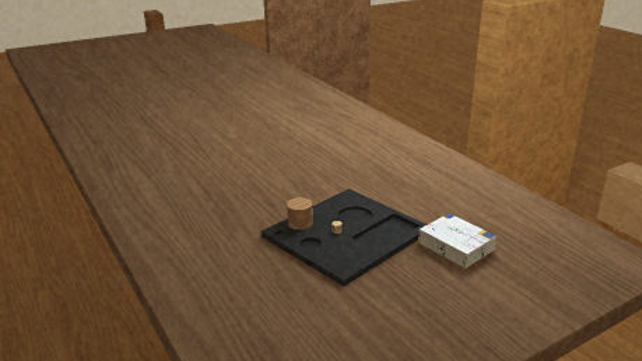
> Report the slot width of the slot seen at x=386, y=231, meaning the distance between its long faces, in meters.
0.050
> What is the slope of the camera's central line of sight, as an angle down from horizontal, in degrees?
27
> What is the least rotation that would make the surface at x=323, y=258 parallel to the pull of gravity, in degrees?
89
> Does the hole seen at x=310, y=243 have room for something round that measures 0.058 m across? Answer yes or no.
No
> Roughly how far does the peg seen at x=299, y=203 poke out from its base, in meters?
0.033
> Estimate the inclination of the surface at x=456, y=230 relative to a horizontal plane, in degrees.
0
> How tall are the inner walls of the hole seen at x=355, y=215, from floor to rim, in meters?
0.005
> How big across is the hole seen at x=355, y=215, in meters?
0.052
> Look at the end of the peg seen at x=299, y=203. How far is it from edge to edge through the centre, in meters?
0.035
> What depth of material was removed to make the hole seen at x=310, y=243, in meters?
0.006
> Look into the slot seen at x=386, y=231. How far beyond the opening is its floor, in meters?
0.007
